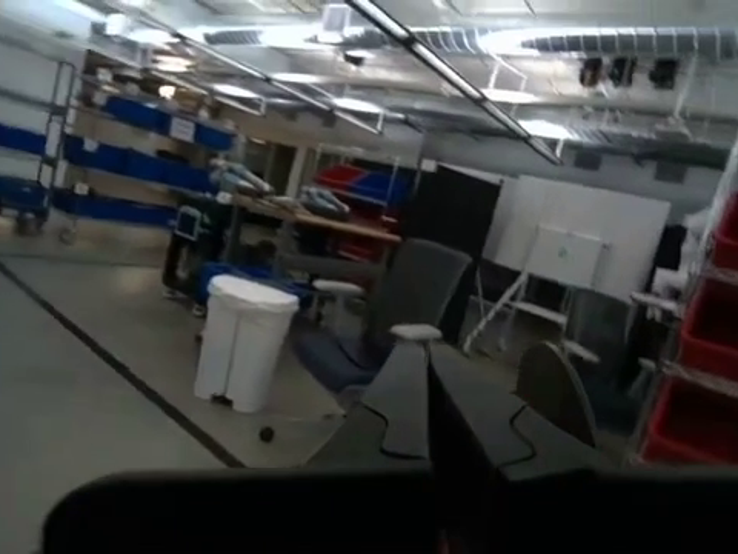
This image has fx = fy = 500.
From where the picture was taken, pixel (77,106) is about 5.011 meters away.
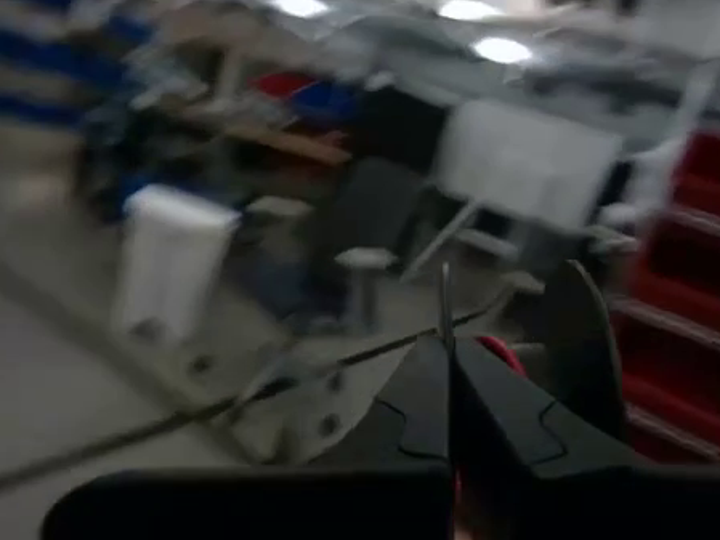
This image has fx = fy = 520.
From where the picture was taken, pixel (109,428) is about 1.775 meters away.
